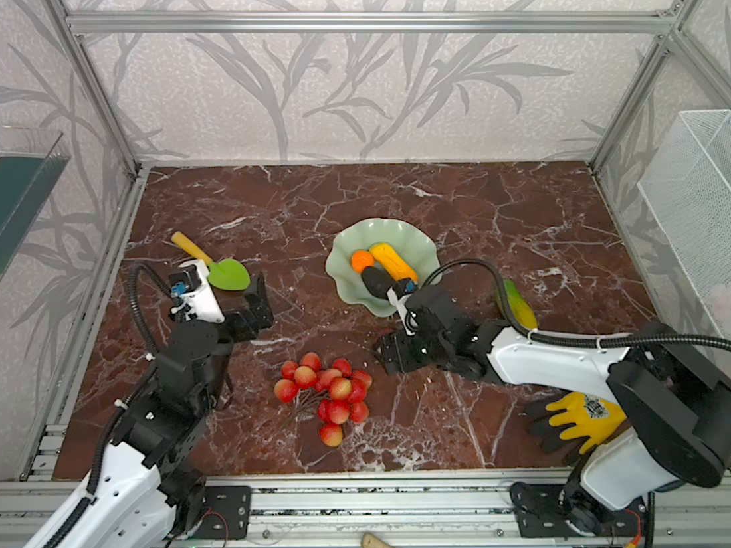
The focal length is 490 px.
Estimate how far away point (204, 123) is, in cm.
118.3
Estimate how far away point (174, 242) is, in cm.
105.7
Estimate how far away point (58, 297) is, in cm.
97.8
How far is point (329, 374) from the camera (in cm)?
83.6
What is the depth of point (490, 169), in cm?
124.6
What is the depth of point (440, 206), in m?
1.17
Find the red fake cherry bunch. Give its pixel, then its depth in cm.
(337, 395), 78.3 cm
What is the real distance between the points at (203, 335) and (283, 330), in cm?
38.9
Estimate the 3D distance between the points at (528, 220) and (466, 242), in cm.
16.9
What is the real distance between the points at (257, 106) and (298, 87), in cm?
11.3
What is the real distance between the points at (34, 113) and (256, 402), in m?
0.67
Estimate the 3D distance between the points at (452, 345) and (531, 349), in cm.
13.0
